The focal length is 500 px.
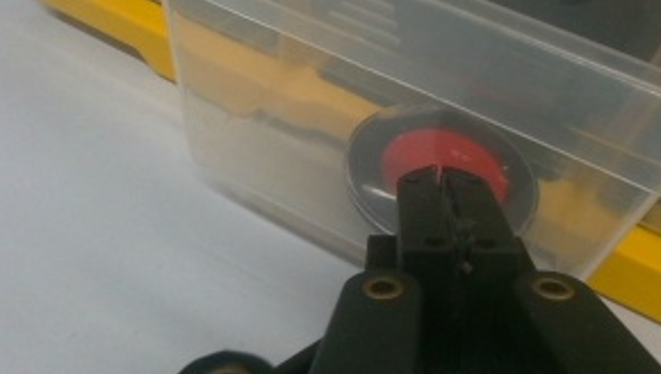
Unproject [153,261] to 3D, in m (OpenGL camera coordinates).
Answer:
(-0.055, -0.023, -0.164)

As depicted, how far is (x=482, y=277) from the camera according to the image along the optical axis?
0.246 ft

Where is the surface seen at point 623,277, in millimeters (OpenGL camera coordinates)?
(97, -30, -153)

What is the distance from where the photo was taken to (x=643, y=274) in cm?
14.8

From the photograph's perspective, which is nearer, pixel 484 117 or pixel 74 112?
pixel 484 117

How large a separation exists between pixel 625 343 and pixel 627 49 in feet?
0.311

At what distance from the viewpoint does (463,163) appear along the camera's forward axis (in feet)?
0.376

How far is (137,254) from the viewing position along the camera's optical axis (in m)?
0.165

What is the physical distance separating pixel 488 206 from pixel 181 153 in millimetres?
138

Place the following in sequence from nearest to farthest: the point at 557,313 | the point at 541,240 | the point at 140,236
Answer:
the point at 557,313
the point at 541,240
the point at 140,236

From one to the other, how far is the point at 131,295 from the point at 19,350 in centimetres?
2.9

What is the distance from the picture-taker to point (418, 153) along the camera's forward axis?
4.77 inches

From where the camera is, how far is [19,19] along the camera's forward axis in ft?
0.794

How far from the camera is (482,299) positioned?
2.96 inches

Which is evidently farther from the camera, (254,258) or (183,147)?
(183,147)

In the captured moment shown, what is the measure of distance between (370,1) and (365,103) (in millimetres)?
36

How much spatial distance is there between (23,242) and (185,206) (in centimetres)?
4.8

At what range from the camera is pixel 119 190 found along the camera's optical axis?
0.182 meters

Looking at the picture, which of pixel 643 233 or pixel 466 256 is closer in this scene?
pixel 466 256

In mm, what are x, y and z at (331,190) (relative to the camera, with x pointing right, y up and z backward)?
(1, -1, -154)

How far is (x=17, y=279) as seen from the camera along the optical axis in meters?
0.157

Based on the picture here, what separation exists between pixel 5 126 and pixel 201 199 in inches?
3.18

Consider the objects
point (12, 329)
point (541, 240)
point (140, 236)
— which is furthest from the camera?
point (140, 236)
